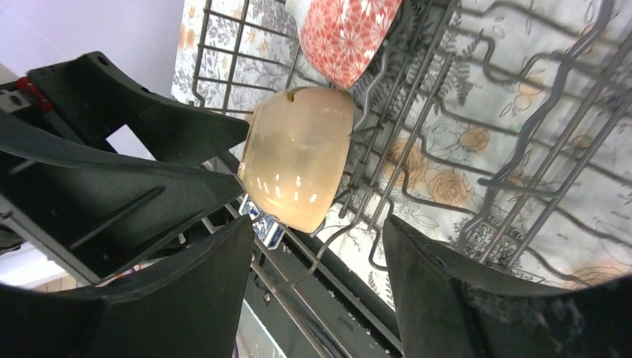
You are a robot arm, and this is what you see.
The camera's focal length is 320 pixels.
Which of these two is further from the camera: the beige bowl seen at (x=296, y=141), the red-and-white patterned bowl seen at (x=343, y=25)?

In this photo, of the beige bowl seen at (x=296, y=141) and the red-and-white patterned bowl seen at (x=343, y=25), the more distant one is the beige bowl.

From this photo, how wide is the beige bowl seen at (x=296, y=141)?

The estimated width of the beige bowl seen at (x=296, y=141) is 2.8 in.

